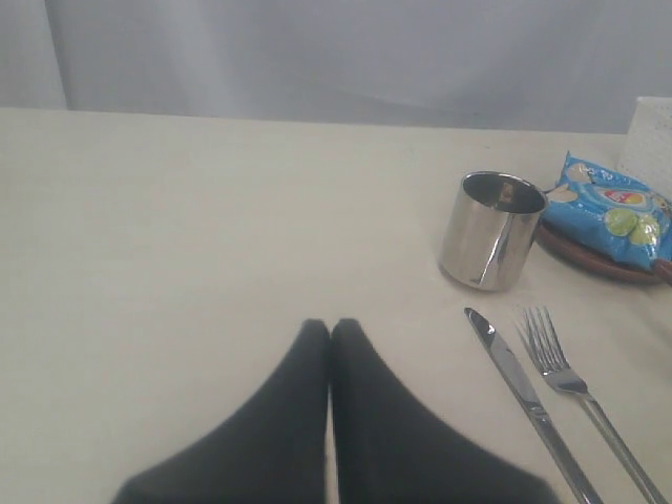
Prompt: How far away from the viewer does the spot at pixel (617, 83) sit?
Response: About 100.9 cm

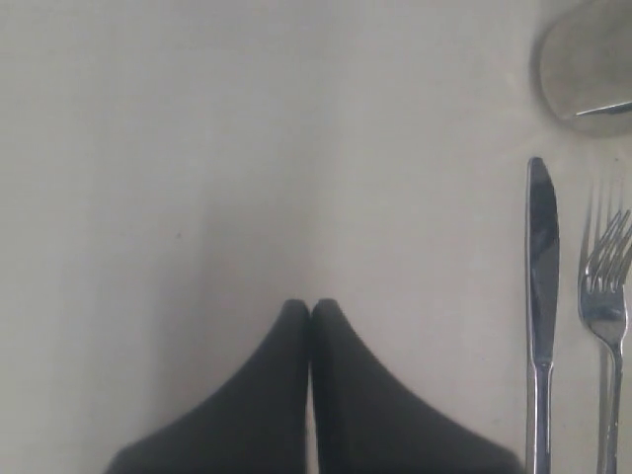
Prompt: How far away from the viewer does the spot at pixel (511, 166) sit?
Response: About 23.7 cm

